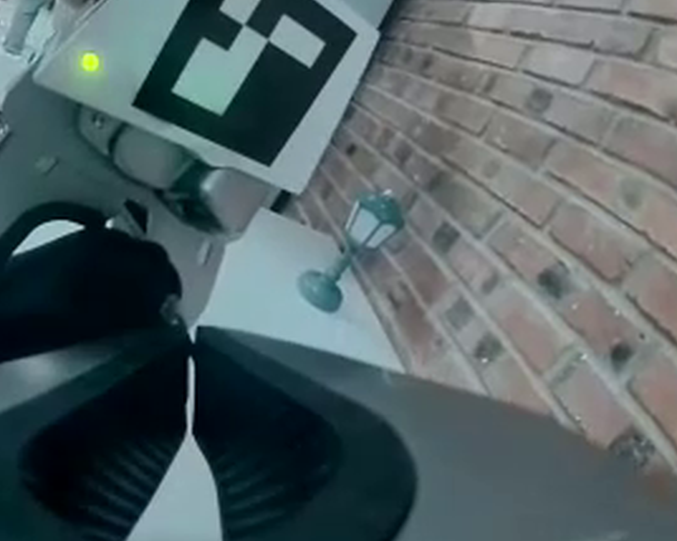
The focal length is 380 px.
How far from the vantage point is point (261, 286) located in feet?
1.77

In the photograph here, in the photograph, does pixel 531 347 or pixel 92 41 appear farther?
pixel 531 347

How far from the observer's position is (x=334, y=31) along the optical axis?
9.7 cm

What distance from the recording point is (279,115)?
106 millimetres

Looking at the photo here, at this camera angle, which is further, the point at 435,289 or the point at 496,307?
the point at 435,289

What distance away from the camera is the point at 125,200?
119 mm

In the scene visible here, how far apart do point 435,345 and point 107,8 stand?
569mm

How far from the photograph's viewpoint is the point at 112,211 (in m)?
0.12

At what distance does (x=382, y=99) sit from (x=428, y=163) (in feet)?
0.80

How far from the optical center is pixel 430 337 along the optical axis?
586 mm

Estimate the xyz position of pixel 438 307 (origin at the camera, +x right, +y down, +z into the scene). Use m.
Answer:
(0.142, 0.054, 0.591)

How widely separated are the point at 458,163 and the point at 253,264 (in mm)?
358

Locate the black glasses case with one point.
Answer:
(34, 281)

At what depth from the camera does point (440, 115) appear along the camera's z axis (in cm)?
67.3

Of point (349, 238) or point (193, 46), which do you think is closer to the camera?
point (193, 46)

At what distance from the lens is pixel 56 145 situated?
0.09m

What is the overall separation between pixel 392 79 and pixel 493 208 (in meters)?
0.42

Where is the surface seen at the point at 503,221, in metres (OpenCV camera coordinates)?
(0.224, -0.056, 0.536)
